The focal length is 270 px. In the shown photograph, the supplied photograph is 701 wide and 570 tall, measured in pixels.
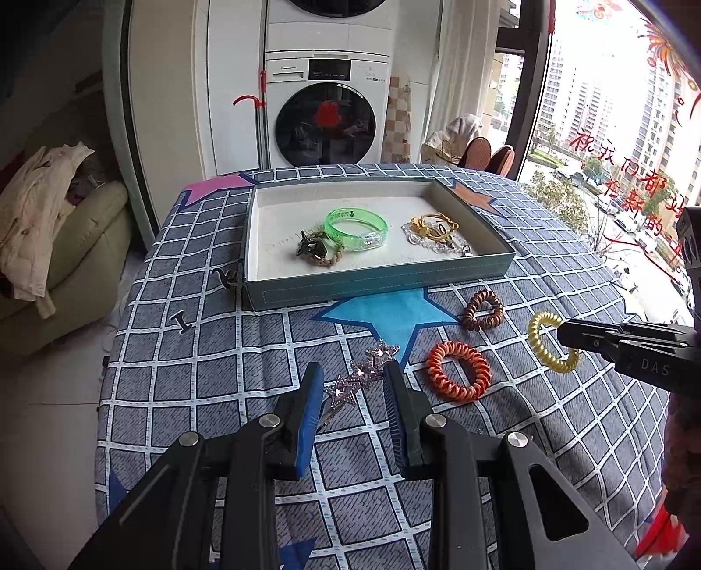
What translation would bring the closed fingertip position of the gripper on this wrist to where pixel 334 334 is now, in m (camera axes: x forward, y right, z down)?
(0.091, -0.015, -0.006)

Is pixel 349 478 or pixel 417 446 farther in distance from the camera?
pixel 349 478

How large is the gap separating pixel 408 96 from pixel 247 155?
90.4 centimetres

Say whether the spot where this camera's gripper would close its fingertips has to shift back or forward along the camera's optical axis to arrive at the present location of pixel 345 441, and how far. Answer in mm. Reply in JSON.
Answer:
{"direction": "forward", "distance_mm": 32}

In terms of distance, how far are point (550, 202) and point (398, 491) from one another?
5164 mm

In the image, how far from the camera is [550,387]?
19.3cm

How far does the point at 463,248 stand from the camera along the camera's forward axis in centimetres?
31.9

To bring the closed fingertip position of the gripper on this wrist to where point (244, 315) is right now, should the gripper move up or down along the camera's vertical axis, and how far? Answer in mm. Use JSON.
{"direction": "up", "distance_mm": 21}

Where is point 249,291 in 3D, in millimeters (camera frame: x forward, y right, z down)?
(215, -87, -7)

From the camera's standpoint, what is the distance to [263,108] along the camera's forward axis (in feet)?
2.689

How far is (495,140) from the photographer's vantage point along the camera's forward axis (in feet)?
4.545

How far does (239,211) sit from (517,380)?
0.404m

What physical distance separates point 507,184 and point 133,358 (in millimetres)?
786

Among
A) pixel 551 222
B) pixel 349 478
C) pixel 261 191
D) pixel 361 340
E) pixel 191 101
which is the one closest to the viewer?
pixel 349 478

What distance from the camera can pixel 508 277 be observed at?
294 mm

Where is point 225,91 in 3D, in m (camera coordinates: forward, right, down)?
(0.845, -0.576, -0.935)

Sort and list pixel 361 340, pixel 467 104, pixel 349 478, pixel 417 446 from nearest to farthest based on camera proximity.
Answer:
pixel 417 446 < pixel 349 478 < pixel 361 340 < pixel 467 104

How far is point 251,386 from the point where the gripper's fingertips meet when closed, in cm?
9.6

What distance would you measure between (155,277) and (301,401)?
28.6 centimetres

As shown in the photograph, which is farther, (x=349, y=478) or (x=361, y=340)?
(x=361, y=340)

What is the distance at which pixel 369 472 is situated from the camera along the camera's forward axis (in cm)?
14.8

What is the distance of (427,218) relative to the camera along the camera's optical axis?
367mm

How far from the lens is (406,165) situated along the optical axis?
54.2 cm

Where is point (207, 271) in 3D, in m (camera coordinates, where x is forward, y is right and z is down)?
(0.270, -0.162, -0.032)

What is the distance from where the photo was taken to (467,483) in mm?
48

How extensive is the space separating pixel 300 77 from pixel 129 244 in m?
1.075
